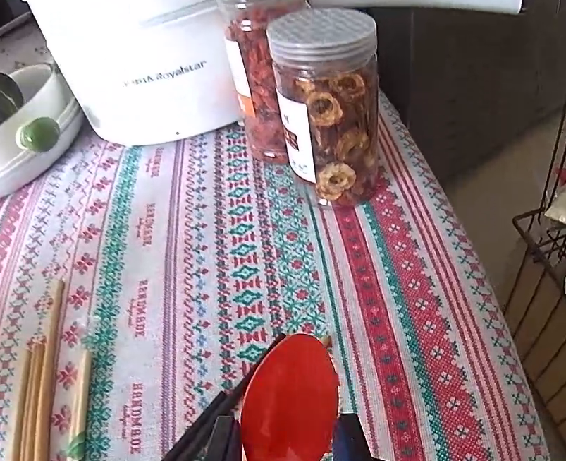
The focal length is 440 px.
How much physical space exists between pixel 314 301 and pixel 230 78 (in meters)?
0.182

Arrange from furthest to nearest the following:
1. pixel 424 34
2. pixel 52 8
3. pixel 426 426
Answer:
pixel 424 34, pixel 52 8, pixel 426 426

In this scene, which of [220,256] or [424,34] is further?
[424,34]

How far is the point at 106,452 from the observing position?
0.192m

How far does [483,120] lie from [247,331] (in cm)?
58.5

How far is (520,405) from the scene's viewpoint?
0.178 metres

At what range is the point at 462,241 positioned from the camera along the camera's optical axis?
254 millimetres

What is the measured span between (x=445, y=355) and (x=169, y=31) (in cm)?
26.7

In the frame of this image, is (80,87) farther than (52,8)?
Yes

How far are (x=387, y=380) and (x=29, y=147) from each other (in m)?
0.318

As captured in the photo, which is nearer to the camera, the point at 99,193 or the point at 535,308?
the point at 99,193

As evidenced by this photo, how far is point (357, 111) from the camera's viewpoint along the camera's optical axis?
0.769 feet

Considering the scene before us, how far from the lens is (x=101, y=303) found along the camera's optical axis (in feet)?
0.852

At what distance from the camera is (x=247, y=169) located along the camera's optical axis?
324 mm

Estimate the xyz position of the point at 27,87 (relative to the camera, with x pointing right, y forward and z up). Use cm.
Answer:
(-25.4, 37.1, 15.7)

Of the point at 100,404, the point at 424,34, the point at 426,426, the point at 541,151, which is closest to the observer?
the point at 426,426

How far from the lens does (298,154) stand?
0.859 ft

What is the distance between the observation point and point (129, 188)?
33.3 cm

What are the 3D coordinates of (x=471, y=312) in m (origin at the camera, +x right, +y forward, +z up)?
(0.102, 0.216, -0.041)

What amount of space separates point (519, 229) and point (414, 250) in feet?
0.631

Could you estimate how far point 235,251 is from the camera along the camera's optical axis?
272 mm

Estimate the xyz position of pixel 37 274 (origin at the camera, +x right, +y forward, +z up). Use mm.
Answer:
(-184, 288, -26)

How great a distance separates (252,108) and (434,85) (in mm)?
329
